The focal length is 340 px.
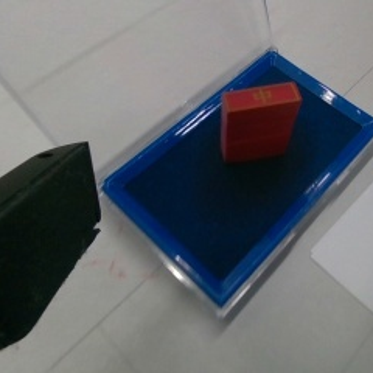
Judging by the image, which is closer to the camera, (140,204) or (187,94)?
(140,204)

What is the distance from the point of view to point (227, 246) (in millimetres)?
153

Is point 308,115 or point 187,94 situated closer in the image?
point 308,115

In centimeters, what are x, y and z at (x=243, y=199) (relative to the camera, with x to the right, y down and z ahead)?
(2.8, 0.6, 16.3)

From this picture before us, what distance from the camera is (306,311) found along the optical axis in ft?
0.49

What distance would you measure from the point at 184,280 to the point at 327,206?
0.275ft

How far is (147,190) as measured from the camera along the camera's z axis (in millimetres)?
170

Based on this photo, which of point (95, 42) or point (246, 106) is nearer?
point (246, 106)

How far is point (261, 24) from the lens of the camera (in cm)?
24.0

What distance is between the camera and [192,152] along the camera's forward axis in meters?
0.18

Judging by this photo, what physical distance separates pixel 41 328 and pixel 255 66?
0.572 feet

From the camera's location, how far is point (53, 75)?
0.751ft

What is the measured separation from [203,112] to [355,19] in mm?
154

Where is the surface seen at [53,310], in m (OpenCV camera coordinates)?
(-0.059, 0.056, 0.163)

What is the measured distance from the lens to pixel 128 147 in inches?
7.87

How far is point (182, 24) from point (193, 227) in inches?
6.28

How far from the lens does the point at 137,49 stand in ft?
0.77
